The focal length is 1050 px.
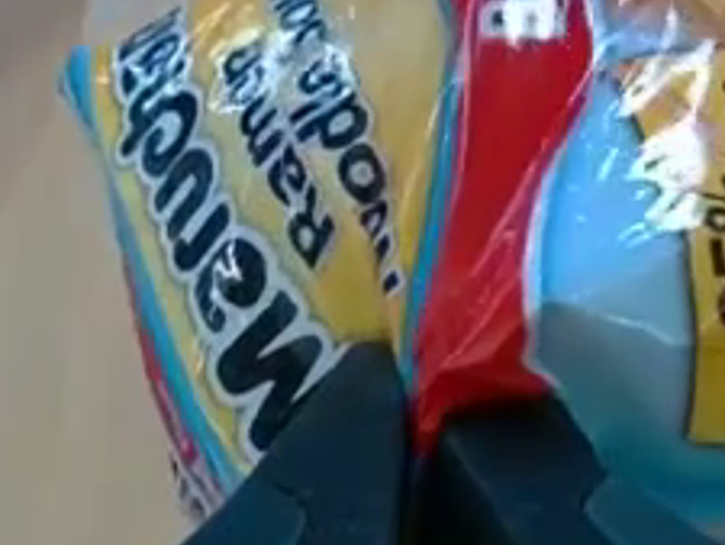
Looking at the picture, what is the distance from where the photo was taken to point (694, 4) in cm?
11.3

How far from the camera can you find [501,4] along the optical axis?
10.9 cm

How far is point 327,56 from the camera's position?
0.383 feet

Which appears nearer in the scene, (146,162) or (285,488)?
(285,488)

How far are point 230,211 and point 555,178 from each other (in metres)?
0.04

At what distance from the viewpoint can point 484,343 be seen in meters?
0.09

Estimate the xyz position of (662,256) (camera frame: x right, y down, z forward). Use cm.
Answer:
(2.7, -0.2, 9.6)

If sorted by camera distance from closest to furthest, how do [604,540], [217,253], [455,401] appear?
[604,540], [455,401], [217,253]

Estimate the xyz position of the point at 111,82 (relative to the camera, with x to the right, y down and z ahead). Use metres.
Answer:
(-0.034, -0.025, 0.136)

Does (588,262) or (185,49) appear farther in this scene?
(185,49)

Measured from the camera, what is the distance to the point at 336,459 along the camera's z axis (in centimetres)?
7.8

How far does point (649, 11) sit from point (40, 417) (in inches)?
9.55

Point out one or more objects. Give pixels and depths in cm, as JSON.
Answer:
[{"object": "blue-edged ramen packet", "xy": [607, 220], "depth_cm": 9.7}]

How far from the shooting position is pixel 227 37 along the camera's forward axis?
0.418ft

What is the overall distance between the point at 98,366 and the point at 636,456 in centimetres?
23.3

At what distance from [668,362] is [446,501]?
2.5cm

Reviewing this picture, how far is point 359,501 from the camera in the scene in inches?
2.82

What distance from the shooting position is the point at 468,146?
0.333ft
